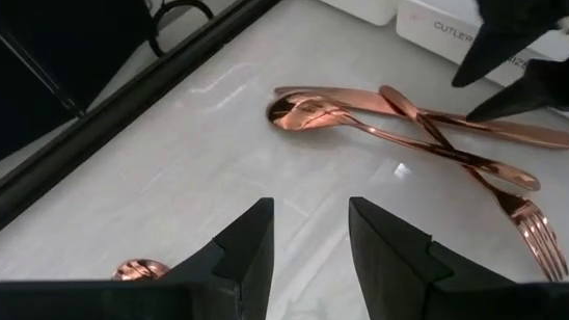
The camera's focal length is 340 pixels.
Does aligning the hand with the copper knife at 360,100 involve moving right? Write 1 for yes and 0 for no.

1

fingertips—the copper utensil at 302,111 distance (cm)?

approx. 17.1 cm

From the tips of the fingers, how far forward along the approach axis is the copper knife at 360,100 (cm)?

approx. 18.3 cm

